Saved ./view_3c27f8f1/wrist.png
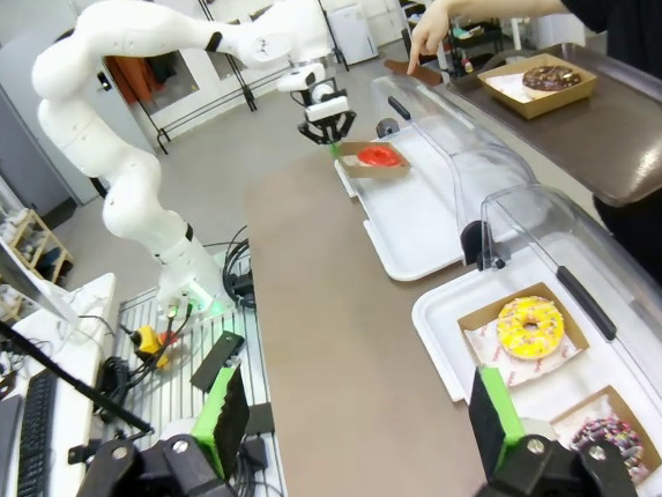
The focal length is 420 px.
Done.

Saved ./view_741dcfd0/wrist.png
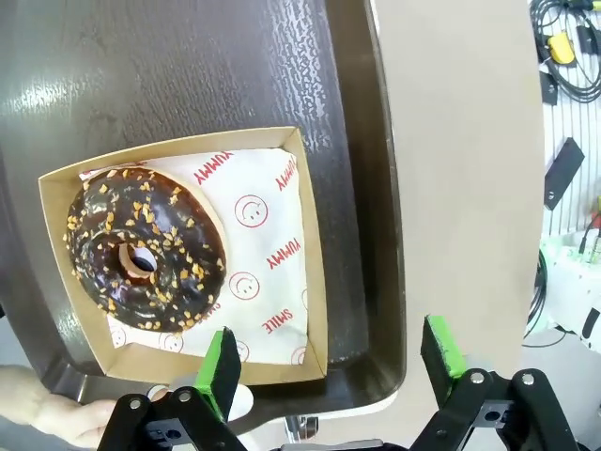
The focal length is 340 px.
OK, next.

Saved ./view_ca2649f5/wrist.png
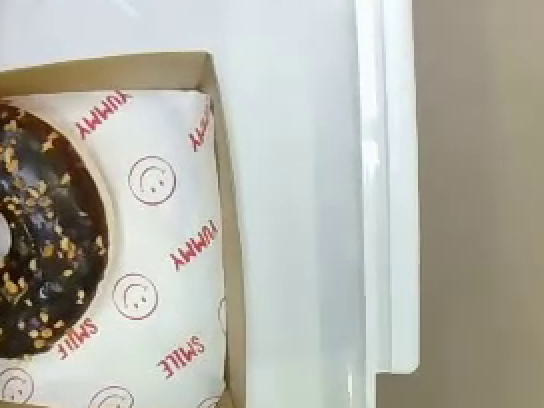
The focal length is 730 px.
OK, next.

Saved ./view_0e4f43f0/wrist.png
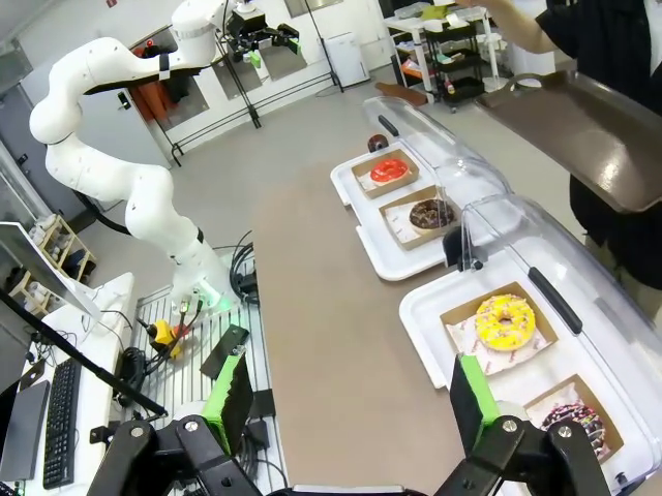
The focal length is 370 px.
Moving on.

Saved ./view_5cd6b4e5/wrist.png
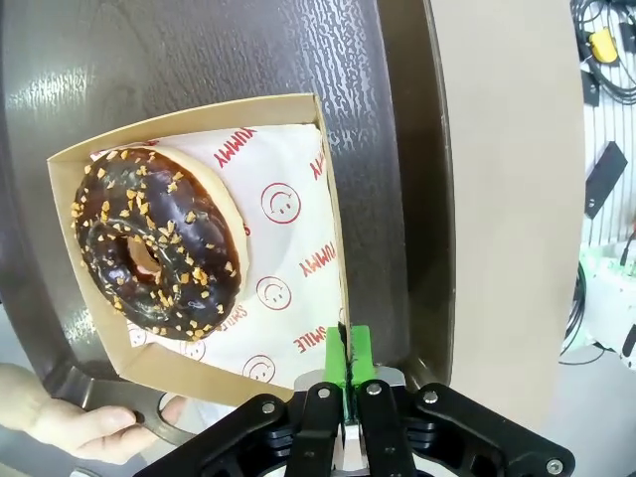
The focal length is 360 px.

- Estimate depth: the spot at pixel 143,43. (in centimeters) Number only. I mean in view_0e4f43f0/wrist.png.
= 315.4
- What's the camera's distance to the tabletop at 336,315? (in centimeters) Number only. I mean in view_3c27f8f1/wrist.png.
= 68.8
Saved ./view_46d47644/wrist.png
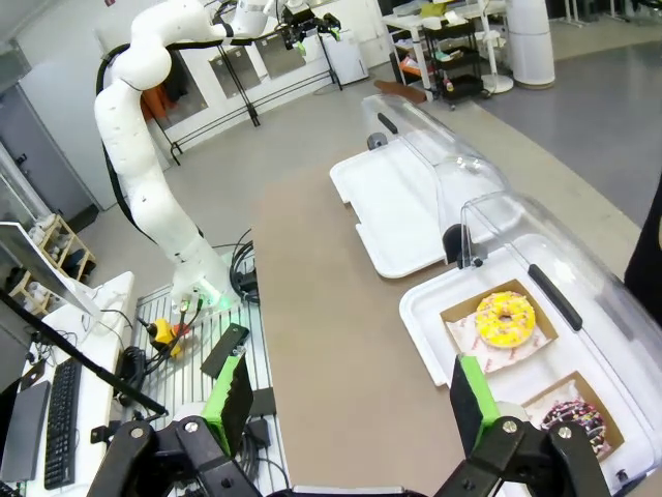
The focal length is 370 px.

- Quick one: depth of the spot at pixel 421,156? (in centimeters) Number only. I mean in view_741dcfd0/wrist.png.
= 39.1
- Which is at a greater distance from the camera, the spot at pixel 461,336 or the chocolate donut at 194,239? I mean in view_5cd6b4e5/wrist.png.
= spot at pixel 461,336
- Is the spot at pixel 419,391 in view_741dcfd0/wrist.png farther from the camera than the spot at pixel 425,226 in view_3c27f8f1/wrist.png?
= No
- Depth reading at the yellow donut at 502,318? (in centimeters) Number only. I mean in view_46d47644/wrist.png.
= 52.0
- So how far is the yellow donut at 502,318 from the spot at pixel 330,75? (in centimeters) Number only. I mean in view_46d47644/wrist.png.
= 410.0
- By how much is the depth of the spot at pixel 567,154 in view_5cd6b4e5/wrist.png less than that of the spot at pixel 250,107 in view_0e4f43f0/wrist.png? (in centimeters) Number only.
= 351.8
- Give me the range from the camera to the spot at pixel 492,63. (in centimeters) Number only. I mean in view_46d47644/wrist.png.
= 271.2
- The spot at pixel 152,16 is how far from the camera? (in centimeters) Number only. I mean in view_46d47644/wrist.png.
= 66.4
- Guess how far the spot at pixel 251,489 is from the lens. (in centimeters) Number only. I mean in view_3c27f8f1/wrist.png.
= 64.8
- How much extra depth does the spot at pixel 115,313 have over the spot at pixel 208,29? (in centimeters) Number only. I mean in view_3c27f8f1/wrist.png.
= 44.4
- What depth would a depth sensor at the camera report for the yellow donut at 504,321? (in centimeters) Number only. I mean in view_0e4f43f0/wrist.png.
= 52.1
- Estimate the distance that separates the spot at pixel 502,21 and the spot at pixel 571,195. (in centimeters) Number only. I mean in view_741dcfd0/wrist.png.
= 42.5
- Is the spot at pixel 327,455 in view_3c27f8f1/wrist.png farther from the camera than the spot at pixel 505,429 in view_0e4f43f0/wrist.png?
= Yes
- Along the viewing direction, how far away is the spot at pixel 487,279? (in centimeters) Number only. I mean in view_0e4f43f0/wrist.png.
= 59.7
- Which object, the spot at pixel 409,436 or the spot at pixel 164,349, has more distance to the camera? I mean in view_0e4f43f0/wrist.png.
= spot at pixel 164,349
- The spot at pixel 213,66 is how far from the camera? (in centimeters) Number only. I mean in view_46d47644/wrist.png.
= 362.1
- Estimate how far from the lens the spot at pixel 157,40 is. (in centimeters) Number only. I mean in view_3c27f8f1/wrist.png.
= 62.8
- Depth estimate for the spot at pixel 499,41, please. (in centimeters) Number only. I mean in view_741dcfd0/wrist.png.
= 34.4
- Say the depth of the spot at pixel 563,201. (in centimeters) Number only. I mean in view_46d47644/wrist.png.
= 179.9
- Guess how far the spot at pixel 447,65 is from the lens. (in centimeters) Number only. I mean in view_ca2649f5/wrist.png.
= 26.0
